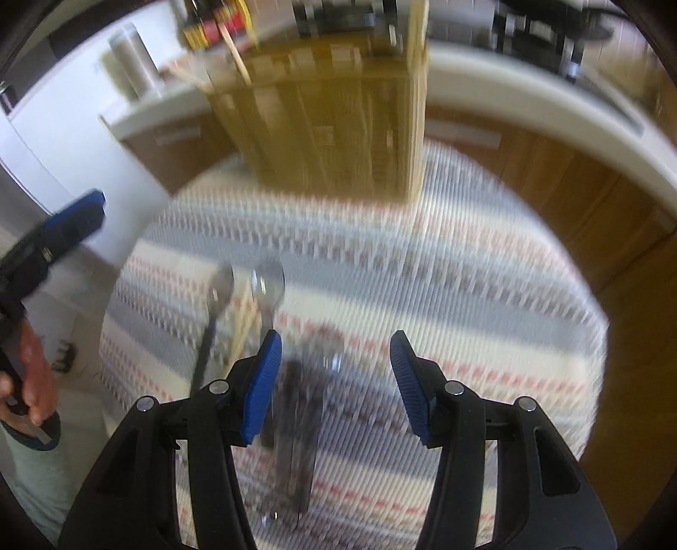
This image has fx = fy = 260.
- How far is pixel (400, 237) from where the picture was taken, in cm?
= 23.3
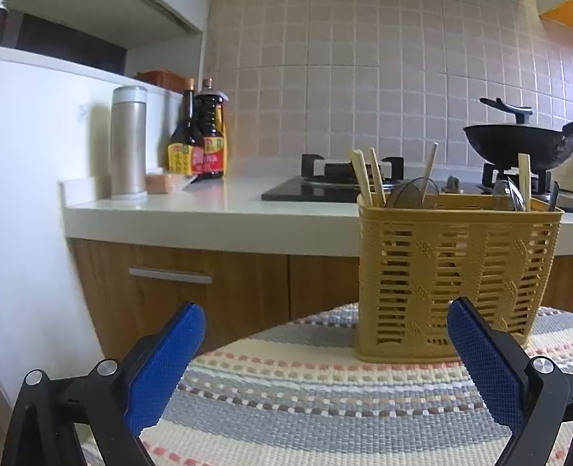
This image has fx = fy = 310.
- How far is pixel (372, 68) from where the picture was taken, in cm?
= 80.7
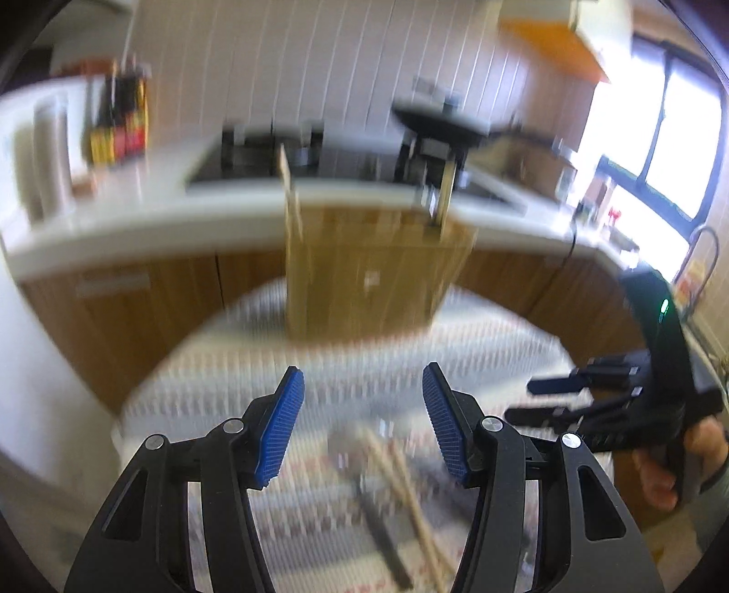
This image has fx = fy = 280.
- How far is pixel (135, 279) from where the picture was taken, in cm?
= 28.7
